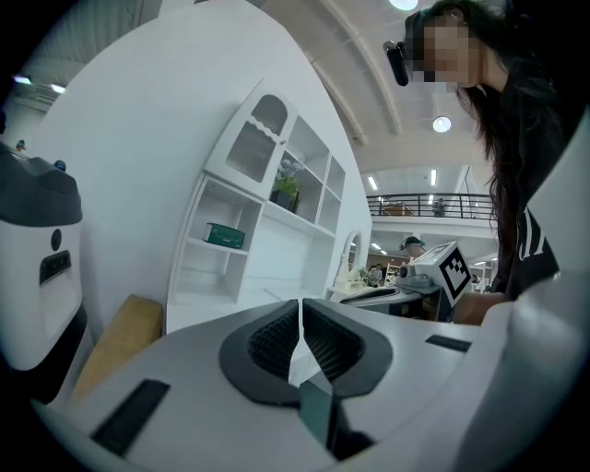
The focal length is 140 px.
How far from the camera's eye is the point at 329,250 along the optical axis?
3.703 feet

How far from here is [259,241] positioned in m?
0.917

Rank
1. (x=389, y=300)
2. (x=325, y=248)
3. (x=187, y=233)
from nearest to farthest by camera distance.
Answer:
(x=389, y=300) < (x=187, y=233) < (x=325, y=248)

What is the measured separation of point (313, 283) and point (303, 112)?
162.6cm

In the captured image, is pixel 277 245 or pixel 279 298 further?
pixel 277 245

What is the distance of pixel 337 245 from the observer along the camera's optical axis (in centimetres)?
166.9

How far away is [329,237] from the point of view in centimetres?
112.6

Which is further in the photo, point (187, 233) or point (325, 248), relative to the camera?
point (325, 248)

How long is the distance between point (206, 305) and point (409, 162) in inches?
243.33

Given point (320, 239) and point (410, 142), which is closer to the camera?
point (320, 239)

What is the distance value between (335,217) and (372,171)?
184.99 inches

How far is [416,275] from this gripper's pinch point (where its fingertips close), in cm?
18.3

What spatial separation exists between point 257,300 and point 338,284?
3.927ft

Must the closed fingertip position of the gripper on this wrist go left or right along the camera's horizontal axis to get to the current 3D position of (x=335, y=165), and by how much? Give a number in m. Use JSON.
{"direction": "right", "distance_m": 0.336}

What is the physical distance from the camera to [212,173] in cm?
45.6

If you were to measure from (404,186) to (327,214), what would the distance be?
5.261 m

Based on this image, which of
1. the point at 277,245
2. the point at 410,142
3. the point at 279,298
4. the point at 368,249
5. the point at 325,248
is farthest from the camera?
the point at 410,142

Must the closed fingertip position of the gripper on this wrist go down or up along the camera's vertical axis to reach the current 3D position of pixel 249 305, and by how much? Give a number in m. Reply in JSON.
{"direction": "down", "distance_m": 0.305}

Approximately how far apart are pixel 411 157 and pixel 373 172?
152.6 cm

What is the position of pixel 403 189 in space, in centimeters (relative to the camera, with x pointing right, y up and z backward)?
(409.2, 171.1, -444.1)

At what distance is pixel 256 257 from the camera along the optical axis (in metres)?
0.906

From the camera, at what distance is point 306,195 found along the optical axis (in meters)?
1.033

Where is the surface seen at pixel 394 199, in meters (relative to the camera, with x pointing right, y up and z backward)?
(3.506, 1.239, -4.336)

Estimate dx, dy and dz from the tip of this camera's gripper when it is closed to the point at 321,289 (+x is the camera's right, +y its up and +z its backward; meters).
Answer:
(0.196, -0.401, -0.983)

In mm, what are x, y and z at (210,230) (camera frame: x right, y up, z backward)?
(-337, 12, -497)

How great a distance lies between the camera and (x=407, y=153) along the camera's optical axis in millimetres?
3805

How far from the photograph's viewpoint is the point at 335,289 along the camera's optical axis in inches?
62.38
